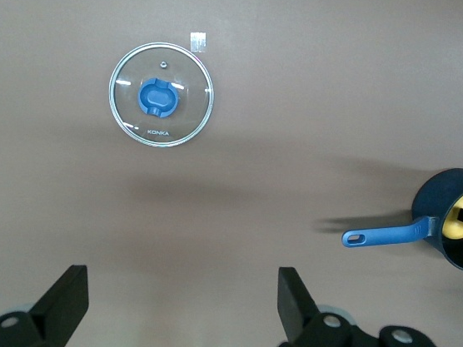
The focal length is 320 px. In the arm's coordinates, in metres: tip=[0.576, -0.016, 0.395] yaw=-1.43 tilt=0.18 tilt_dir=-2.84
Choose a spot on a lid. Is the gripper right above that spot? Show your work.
Lid: pixel (160, 96)
Going straight down, the gripper lands at: (191, 126)
Gap right in the picture ≈ -0.045 m
Gap up in the picture ≈ 0.056 m
Picture right, in the arm's axes = (cos(yaw), sin(yaw)) = (cos(-1.43), sin(-1.43)) = (0.140, -0.990)
Picture up, in the arm's axes = (-sin(yaw), cos(yaw)) = (0.990, 0.140)
Move = gap right × picture right + gap up × picture up = -0.045 × (0.140, -0.990) + 0.056 × (0.990, 0.140) = (0.049, 0.052) m
New position = tip + move = (0.576, -0.016) + (0.049, 0.052) = (0.625, 0.036) m
Length of the move = √(0.049² + 0.052²) = 0.071 m
Lined up (within 0.02 m)? 0.071 ≥ 0.02, so no
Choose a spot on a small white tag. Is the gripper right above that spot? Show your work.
Small white tag: pixel (198, 42)
Going straight down, the gripper lands at: (191, 126)
Gap right in the picture ≈ 0.015 m
Gap up in the picture ≈ 0.135 m
Picture right, in the arm's axes = (cos(yaw), sin(yaw)) = (cos(-1.43), sin(-1.43)) = (0.140, -0.990)
Picture up, in the arm's axes = (-sin(yaw), cos(yaw)) = (0.990, 0.140)
Move = gap right × picture right + gap up × picture up = 0.015 × (0.140, -0.990) + 0.135 × (0.990, 0.140) = (0.136, 0.004) m
New position = tip + move = (0.576, -0.016) + (0.136, 0.004) = (0.712, -0.012) m
Length of the move = √(0.136² + 0.004²) = 0.136 m
Lined up (within 0.02 m)? 0.136 ≥ 0.02, so no
